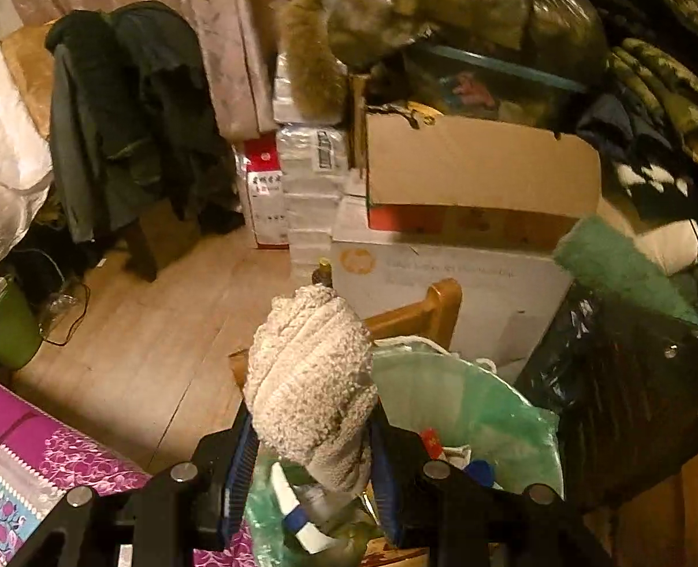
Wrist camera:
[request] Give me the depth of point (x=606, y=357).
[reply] About 62.3 cm.
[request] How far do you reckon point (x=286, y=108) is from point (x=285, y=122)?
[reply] They're about 4.2 cm apart.
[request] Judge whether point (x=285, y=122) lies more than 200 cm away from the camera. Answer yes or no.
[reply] no
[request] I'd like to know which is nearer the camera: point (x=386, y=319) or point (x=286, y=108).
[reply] Should be point (x=386, y=319).
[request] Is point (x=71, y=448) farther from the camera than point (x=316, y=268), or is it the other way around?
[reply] Farther: point (x=316, y=268)
